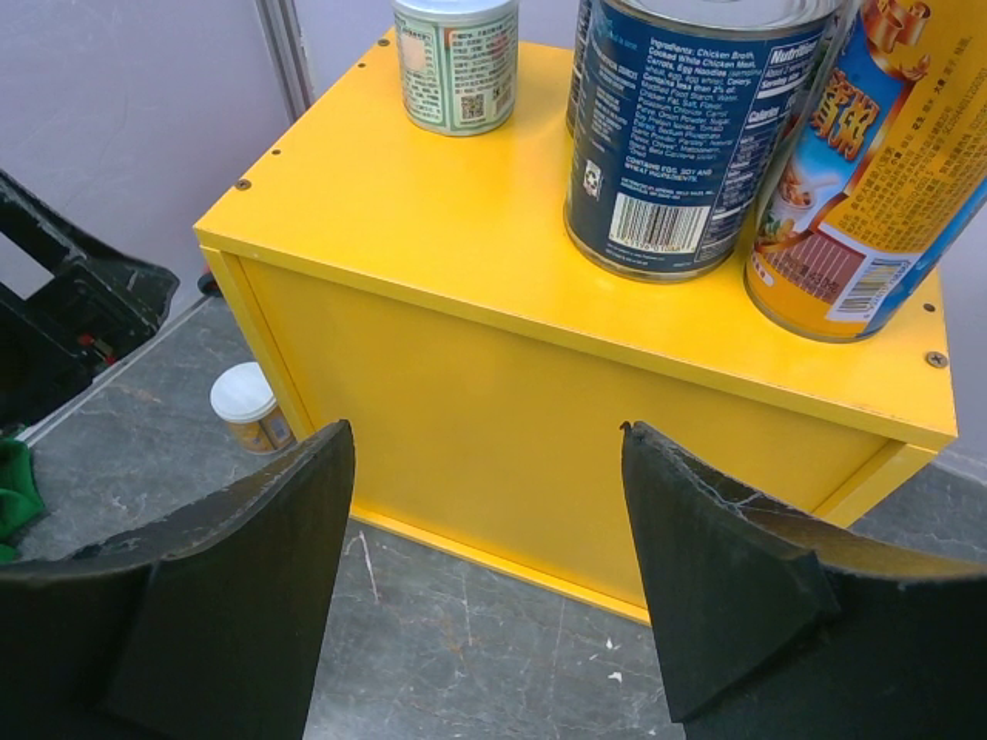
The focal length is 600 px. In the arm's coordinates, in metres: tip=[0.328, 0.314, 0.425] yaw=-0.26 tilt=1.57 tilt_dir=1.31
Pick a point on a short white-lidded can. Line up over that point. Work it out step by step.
Short white-lidded can: pixel (457, 45)
Where the gripper would land: (486, 723)
Offset right in the picture ≈ -0.016 m
Offset up in the picture ≈ 0.232 m
Picture right, in the arm's axes = (cos(yaw), sin(yaw)) = (cos(-0.26), sin(-0.26)) = (0.966, -0.257)
Picture up, in the arm's axes = (-sin(yaw), cos(yaw)) = (0.257, 0.966)
Move = offset right × picture right + offset up × picture up = -0.016 × (0.966, -0.257) + 0.232 × (0.257, 0.966) = (0.044, 0.228) m
New position = tip + move = (0.328, 0.314) + (0.044, 0.228) = (0.372, 0.542) m
Length of the move = √(0.044² + 0.228²) = 0.232 m
Lined up before the move (within 0.02 m)? 0.232 ≥ 0.02, so no
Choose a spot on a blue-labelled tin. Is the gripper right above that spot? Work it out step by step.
Blue-labelled tin: pixel (690, 84)
Where the gripper would land: (486, 723)
Offset right in the picture ≈ 0.067 m
Offset up in the picture ≈ 0.117 m
Picture right, in the arm's axes = (cos(yaw), sin(yaw)) = (cos(-0.26), sin(-0.26)) = (0.966, -0.257)
Picture up, in the arm's axes = (-sin(yaw), cos(yaw)) = (0.257, 0.966)
Move = offset right × picture right + offset up × picture up = 0.067 × (0.966, -0.257) + 0.117 × (0.257, 0.966) = (0.095, 0.096) m
New position = tip + move = (0.328, 0.314) + (0.095, 0.096) = (0.423, 0.410) m
Length of the move = √(0.095² + 0.096²) = 0.135 m
Lined up (within 0.02 m)? 0.135 ≥ 0.02, so no
